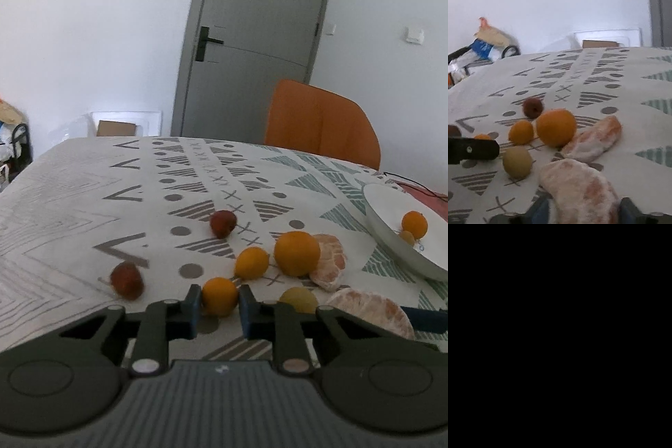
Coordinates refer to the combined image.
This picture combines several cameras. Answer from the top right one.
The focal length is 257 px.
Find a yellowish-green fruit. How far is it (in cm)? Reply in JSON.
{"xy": [516, 161], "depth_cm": 20.8}
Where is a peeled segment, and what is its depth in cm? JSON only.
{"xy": [581, 210], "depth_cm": 12.9}
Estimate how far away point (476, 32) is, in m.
1.802
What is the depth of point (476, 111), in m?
0.336
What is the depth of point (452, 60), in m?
1.798
